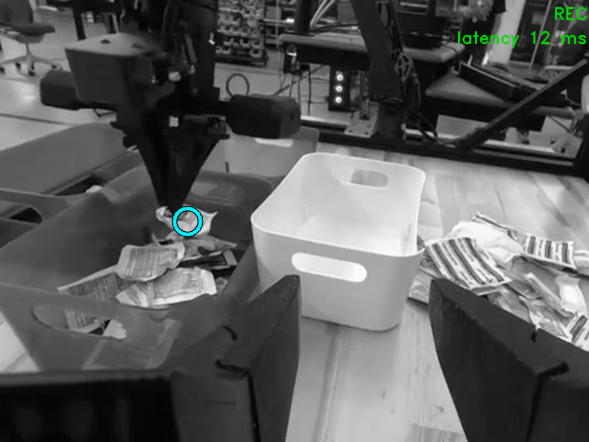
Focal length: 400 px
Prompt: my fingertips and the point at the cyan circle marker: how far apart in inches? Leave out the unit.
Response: 11

